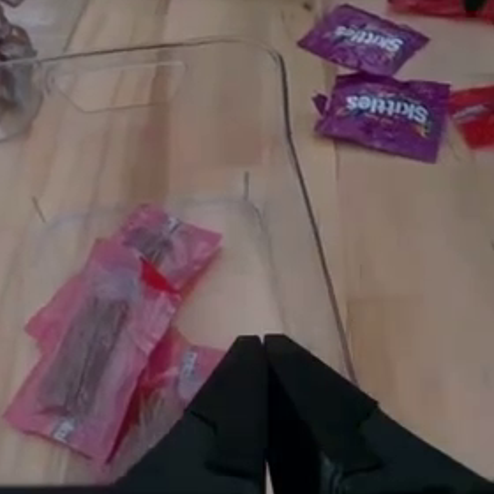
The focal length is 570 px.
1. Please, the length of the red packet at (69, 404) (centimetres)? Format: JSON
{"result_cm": 11.2}
